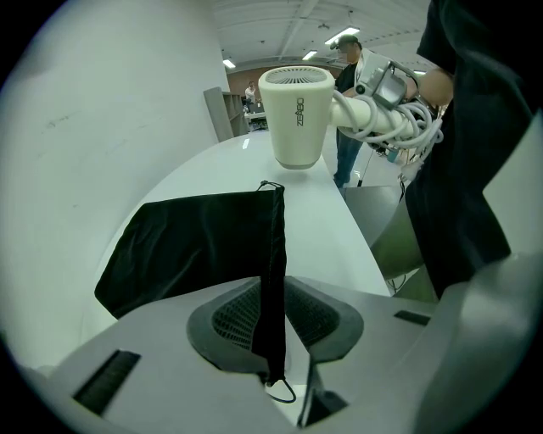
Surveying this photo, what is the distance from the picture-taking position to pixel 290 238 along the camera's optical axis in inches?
6.68

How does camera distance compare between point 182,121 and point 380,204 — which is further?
point 380,204

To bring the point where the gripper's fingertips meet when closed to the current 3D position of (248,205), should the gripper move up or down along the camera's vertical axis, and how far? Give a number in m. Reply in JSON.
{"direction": "up", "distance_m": 0.069}

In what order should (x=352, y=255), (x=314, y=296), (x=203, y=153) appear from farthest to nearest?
(x=203, y=153), (x=352, y=255), (x=314, y=296)

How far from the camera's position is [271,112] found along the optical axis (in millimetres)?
107

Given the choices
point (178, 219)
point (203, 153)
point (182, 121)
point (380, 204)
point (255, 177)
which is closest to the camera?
point (178, 219)

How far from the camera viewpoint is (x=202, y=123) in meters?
0.73

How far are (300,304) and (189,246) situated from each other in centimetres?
16.5

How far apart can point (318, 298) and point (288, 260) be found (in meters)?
0.08

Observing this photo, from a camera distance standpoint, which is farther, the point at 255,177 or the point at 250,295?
the point at 255,177

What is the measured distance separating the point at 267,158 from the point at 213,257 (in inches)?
11.00

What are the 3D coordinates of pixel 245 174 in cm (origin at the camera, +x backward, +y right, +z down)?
(-29.4, -6.2, -9.8)

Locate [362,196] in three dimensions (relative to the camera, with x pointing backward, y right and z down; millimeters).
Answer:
(-1156, 936, -196)

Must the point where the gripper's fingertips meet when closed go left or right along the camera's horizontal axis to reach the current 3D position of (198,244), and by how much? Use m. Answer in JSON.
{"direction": "left", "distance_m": 0.114}

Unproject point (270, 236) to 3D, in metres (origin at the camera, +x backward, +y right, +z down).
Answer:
(-0.167, -0.002, 0.029)

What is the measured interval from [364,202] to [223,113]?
150.5cm

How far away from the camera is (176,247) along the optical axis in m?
0.17

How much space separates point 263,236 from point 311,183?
0.15 meters

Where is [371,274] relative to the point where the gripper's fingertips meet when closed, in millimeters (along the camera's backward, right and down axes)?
(-10, 108, 16)

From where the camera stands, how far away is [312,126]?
0.11 m

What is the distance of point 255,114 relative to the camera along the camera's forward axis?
9.376ft

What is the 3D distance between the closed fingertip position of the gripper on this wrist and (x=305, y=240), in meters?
0.07

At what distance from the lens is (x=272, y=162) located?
314 millimetres

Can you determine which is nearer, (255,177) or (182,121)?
(255,177)

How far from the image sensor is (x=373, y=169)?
1.62 m

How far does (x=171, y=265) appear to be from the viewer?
149 mm

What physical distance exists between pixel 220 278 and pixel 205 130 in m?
1.05
